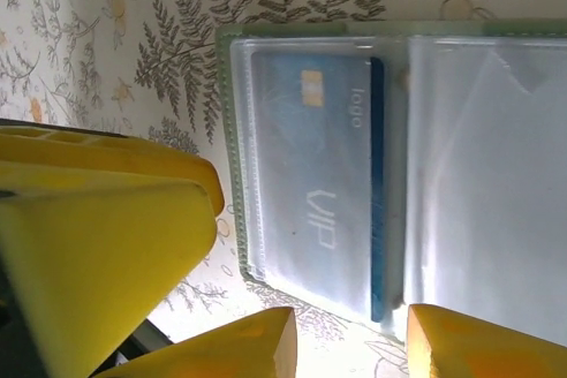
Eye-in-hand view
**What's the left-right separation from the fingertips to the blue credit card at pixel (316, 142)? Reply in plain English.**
For the blue credit card at pixel (316, 142): 10 mm to the left.

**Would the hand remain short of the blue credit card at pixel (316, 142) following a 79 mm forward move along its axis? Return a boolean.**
False

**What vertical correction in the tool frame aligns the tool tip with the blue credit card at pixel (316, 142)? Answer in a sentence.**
Move 15 mm up.

